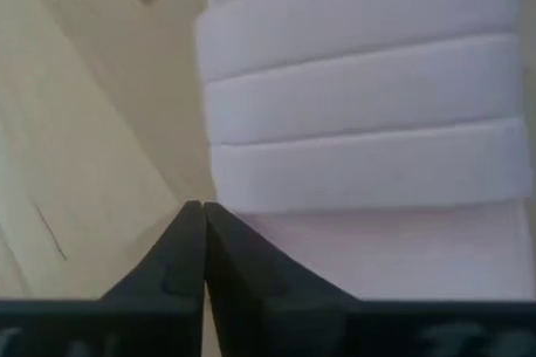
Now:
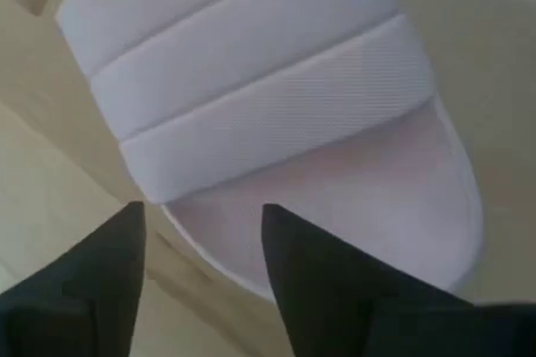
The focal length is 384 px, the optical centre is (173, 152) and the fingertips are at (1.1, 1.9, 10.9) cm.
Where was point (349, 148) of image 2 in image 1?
[417, 215]
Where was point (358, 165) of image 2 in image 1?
[421, 233]
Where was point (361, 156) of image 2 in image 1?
[426, 225]
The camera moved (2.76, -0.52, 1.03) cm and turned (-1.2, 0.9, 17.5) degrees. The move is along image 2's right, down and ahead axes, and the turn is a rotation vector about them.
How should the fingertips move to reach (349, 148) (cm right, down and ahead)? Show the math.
Same point in image 1: (417, 215)
Lens distortion: small
Without the rotation = (417, 215) rotated by (1.2, -0.9, -17.5) degrees = (415, 132)
Parallax in x = 415 - 349 = 66 px
Pixels from centre = 415 - 173 = 242 px
Depth = (focal length · move right - pixels from centre · move ahead) / parallax = (384 · 2.76 - 242 · 1.03) / 66 = (1059.84 - 249.26) / 66 = 810.58 / 66 = 12.3 cm
Right of the camera = (x - centre x) · depth / focal length = (349 - 173) · 12.3 / 384 = 5.6 cm
Down from the camera = (y - centre y) · depth / focal length = (148 - 152) · 12.3 / 384 = -0.1 cm
Offset = (right, down, depth) - fingertips = (5.6, -0.1, 12.3) - (1.1, 1.9, 10.9) = (4.5, -2.0, 1.4) cm
Between the fingers? no
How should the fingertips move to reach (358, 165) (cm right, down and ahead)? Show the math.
Same point in image 1: (421, 233)
Lens distortion: small
Without the rotation = (421, 233) rotated by (1.2, -0.9, -17.5) degrees = (424, 148)
Parallax in x = 424 - 358 = 66 px
Pixels from centre = 424 - 173 = 251 px
Depth = (focal length · move right - pixels from centre · move ahead) / parallax = (384 · 2.76 - 251 · 1.03) / 66 = (1059.84 - 258.53) / 66 = 801.31 / 66 = 12.1 cm
Right of the camera = (x - centre x) · depth / focal length = (358 - 173) · 12.1 / 384 = 5.8 cm
Down from the camera = (y - centre y) · depth / focal length = (165 - 152) · 12.1 / 384 = 0.4 cm
Offset = (right, down, depth) - fingertips = (5.8, 0.4, 12.1) - (1.1, 1.9, 10.9) = (4.7, -1.5, 1.2) cm
Between the fingers? no
